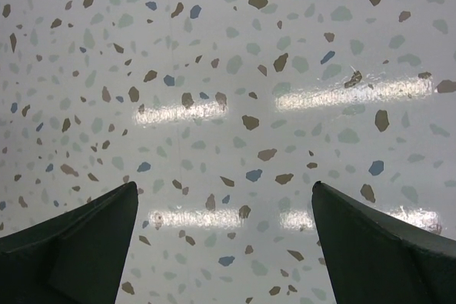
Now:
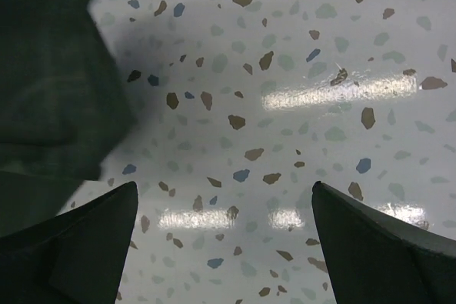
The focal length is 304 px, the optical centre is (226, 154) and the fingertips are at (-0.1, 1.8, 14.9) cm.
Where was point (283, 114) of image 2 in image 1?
[296, 115]
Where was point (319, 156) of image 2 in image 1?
[332, 158]
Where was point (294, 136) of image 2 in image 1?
[307, 137]
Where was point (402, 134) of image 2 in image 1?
[416, 137]
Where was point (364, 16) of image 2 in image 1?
[379, 19]
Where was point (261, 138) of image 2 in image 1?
[274, 138]
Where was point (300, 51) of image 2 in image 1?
[314, 53]
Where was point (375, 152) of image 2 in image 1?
[389, 155]
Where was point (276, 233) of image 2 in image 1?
[287, 233]
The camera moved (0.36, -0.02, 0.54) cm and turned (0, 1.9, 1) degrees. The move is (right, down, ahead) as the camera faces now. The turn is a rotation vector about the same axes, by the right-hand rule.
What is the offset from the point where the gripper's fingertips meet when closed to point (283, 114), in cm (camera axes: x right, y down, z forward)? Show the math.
In image 1: (296, 115)
Lens distortion: small
Corrected for the turn = (296, 115) rotated by (0, -1.9, -1) degrees = (285, 114)
Disparity in x = 285 - 283 = 2 px, too small to triangulate
Depth by eye ≈ 30.7 cm
Right of the camera = (x - centre x) · depth / focal length = (283 - 226) · 30.7 / 304 = 5.8 cm
Down from the camera = (y - centre y) · depth / focal length = (114 - 154) · 30.7 / 304 = -4.0 cm
From the fingertips = (right, down, depth) - fingertips = (5.8, -4.0, 30.7) - (-0.1, 1.8, 14.9) = (5.9, -5.8, 15.8) cm
Is that point where the fingertips would close? no
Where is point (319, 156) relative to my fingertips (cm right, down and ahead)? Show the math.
In image 1: (332, 158)
Lens distortion: small
Corrected for the turn = (332, 158) rotated by (0, -1.9, -1) degrees = (321, 156)
Disparity in x = 321 - 319 = 2 px, too small to triangulate
Depth by eye ≈ 30.0 cm
Right of the camera = (x - centre x) · depth / focal length = (319 - 226) · 30.0 / 304 = 9.2 cm
Down from the camera = (y - centre y) · depth / focal length = (156 - 154) · 30.0 / 304 = 0.2 cm
From the fingertips = (right, down, depth) - fingertips = (9.2, 0.2, 30.0) - (-0.1, 1.8, 14.9) = (9.3, -1.6, 15.1) cm
Is that point where the fingertips would close? no
